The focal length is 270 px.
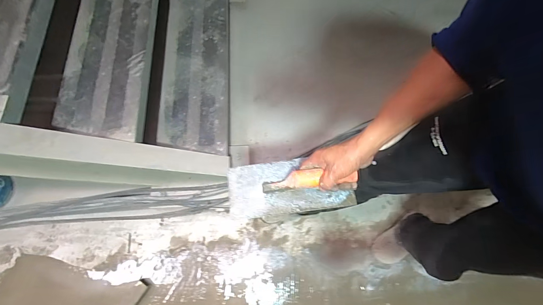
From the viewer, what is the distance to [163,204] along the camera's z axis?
1059 millimetres

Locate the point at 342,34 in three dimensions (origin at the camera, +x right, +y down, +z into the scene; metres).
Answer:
(0.393, -0.649, 1.470)

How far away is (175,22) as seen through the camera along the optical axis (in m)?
1.214

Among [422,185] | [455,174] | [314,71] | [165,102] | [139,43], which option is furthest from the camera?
[314,71]

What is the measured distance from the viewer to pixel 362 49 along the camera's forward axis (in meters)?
1.473

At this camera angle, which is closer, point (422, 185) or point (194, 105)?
point (422, 185)

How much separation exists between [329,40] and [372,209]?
91.8cm

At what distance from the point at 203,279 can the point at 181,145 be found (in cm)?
52.1

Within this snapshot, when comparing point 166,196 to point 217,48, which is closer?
point 166,196

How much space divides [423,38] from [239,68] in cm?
97.7

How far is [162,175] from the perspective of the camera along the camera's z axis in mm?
1037

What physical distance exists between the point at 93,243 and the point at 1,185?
432 millimetres

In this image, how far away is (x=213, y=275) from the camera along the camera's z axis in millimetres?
1027

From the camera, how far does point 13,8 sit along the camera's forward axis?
803mm

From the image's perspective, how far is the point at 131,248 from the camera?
1.056 metres

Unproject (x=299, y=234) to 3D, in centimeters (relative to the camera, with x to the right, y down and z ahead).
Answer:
(11.4, 33.4, 109.3)

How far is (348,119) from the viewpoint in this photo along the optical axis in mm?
1407

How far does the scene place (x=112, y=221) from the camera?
1088 mm

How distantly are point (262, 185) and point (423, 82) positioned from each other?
326 millimetres

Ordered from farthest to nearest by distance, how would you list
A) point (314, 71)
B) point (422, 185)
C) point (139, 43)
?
1. point (314, 71)
2. point (139, 43)
3. point (422, 185)

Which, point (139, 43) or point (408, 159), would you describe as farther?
point (139, 43)

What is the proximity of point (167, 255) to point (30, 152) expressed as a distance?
1.908 ft

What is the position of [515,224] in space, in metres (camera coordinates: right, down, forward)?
(0.474, 0.140, 0.519)
